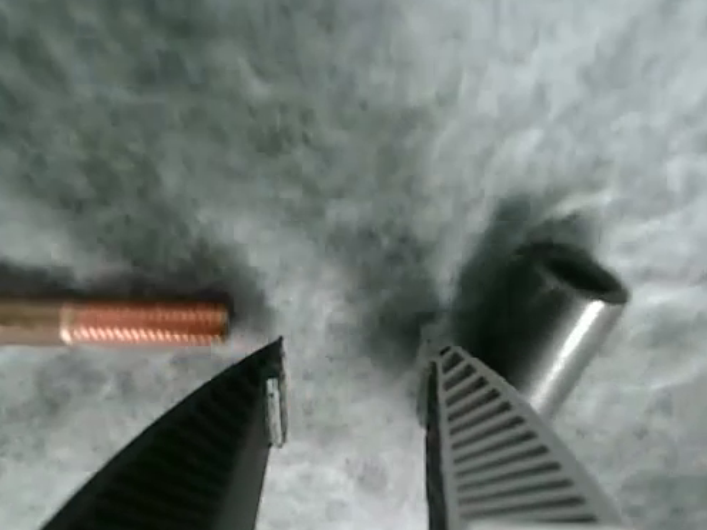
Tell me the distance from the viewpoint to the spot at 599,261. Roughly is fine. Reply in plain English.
I'd estimate 110 millimeters.
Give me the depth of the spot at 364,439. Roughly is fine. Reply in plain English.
Somewhere near 134 millimeters.
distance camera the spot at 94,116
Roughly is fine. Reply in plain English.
It's 103 millimeters away.
